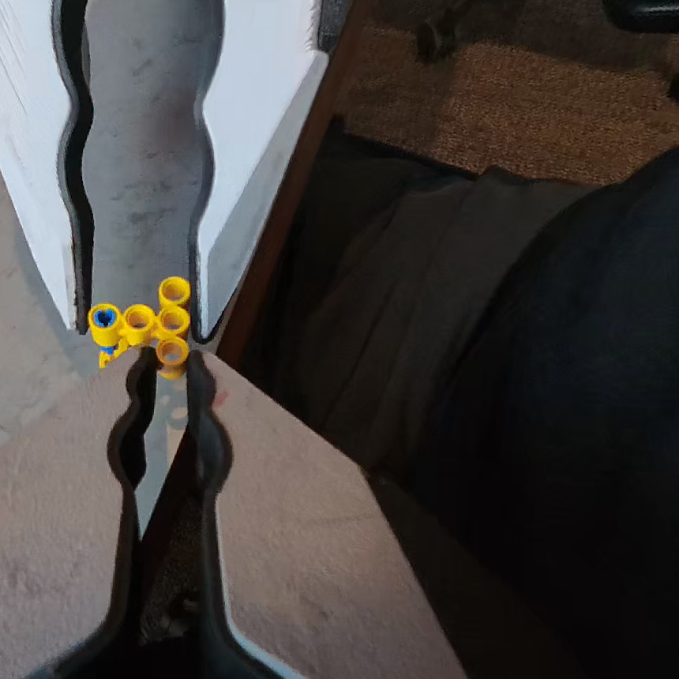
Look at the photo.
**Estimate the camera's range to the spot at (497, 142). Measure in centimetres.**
112 cm

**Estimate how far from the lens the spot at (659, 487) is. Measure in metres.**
0.14 m

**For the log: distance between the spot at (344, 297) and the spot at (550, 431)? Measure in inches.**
5 in

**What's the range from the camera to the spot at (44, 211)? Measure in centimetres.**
13 cm

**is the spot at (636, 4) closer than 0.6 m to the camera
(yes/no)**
yes

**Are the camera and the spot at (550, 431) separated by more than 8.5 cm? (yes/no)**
yes

